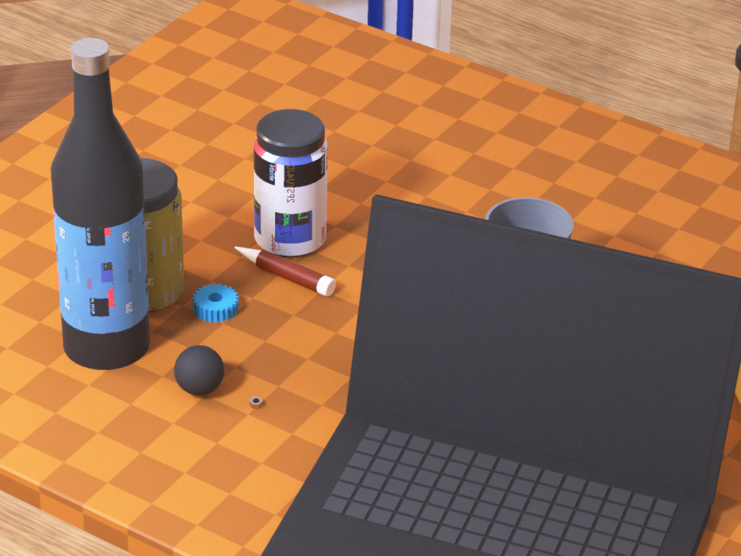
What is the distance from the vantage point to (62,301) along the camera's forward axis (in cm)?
201.1

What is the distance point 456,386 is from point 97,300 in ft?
1.03

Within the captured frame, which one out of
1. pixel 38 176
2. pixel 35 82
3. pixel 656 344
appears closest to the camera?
pixel 656 344

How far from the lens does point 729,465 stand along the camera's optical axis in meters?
1.95

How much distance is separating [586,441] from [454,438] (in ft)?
0.37

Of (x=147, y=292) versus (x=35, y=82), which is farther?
(x=35, y=82)

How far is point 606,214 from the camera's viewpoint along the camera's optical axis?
2.23m

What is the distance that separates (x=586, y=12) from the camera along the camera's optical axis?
4.34 metres

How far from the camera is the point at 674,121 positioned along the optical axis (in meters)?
4.05

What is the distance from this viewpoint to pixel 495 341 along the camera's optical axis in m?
1.91

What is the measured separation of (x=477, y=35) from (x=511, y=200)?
7.281 ft

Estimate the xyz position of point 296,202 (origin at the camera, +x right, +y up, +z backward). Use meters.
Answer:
(-0.067, 0.068, -2.125)

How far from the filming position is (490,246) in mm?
1883

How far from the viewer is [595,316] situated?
6.143 feet

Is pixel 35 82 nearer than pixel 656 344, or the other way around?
pixel 656 344

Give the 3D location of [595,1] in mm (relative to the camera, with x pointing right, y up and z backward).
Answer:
(419, 516, -4380)

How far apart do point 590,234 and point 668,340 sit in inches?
14.30
